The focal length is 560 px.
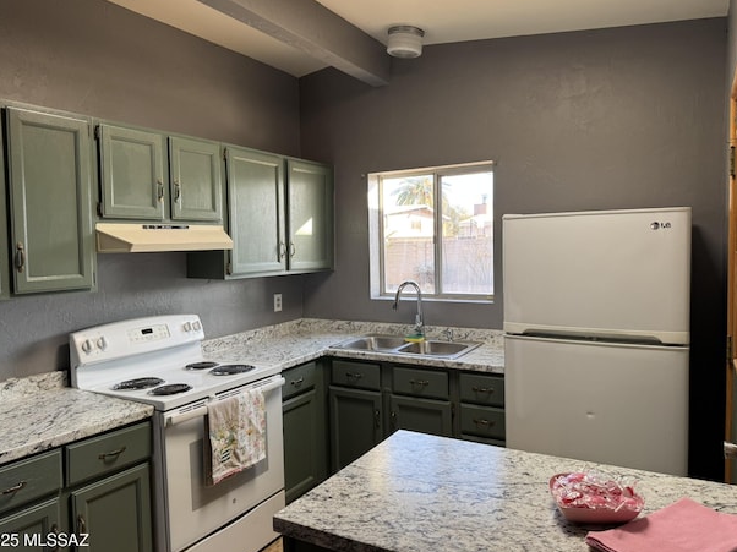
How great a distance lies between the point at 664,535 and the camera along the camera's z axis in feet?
3.76

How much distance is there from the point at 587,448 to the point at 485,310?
116 cm

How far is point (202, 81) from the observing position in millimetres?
3297

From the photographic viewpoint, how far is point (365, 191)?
3.91 metres

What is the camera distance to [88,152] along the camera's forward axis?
2331mm

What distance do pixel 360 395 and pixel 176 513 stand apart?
130cm

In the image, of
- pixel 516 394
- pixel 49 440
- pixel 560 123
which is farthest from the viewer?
pixel 560 123

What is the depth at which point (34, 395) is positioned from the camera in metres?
2.40

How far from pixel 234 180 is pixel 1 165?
122 cm

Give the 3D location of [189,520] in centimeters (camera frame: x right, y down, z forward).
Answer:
(-75, 102, 235)

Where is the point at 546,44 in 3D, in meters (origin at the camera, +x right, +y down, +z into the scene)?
(1.04, -1.35, 3.28)

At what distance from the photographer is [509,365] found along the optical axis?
9.20ft

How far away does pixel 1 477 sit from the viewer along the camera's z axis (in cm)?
175

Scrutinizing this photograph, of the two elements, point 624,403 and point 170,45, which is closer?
point 624,403

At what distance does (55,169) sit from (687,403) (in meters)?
2.81

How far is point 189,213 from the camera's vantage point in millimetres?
2809

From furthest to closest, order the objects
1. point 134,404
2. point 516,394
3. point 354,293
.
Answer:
point 354,293 → point 516,394 → point 134,404

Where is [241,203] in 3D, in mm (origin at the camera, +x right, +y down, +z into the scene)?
(-713, -406, 3149)

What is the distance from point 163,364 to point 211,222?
777mm

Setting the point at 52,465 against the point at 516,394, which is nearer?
the point at 52,465

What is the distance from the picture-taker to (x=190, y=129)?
322 centimetres

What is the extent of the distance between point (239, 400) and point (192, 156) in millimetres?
1242

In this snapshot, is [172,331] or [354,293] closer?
[172,331]
